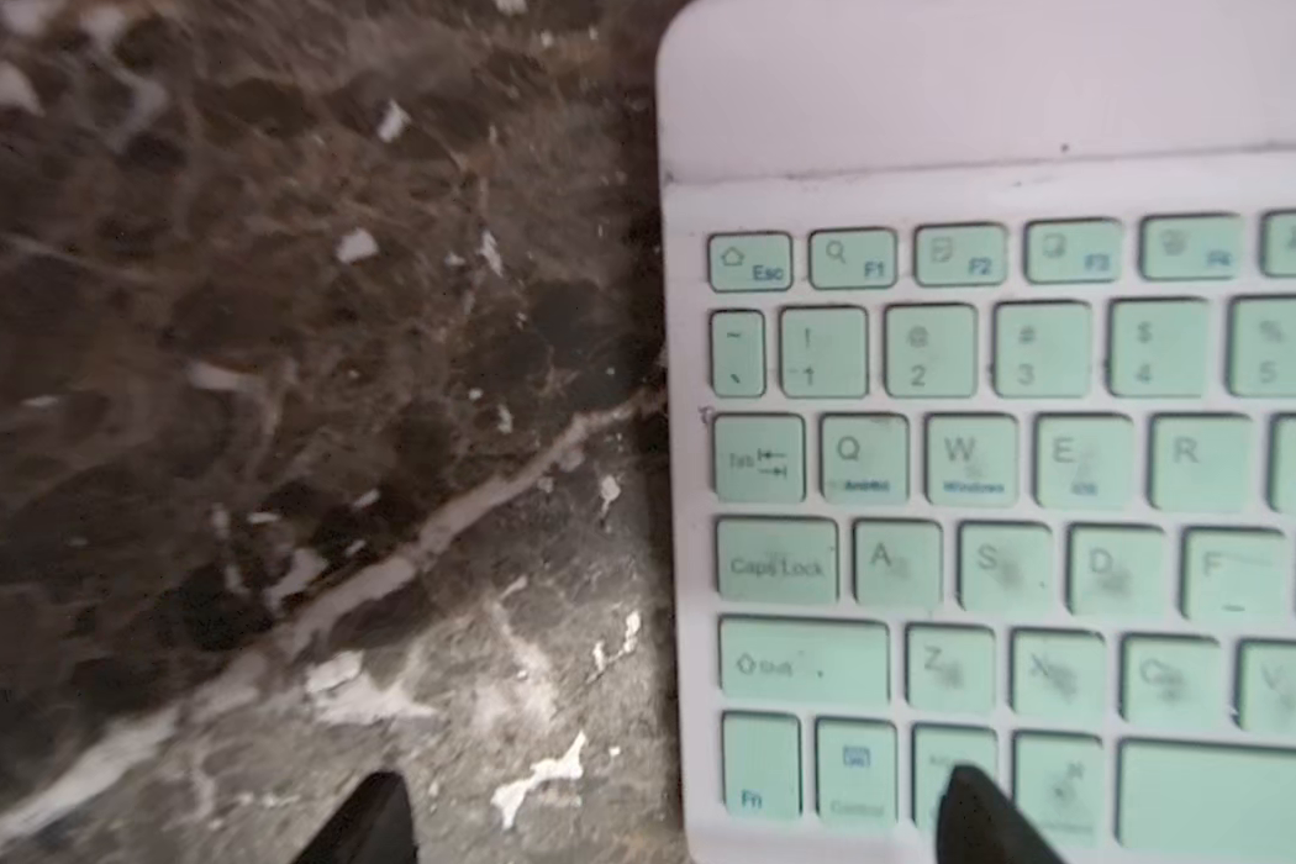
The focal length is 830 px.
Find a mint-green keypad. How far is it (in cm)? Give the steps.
Position in the image: (1284, 336)
Edge pixels: (1282, 298), (1282, 396)
Size in the image = 396 − 298 = 98 px
True size ≈ 1.4 cm
Distance from the camera = focal length × true size / size in the image = 830 × 1.4 / 98 = 11.9 cm
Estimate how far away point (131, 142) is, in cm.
13.0
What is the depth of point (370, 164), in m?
0.14
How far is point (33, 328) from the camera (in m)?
0.13
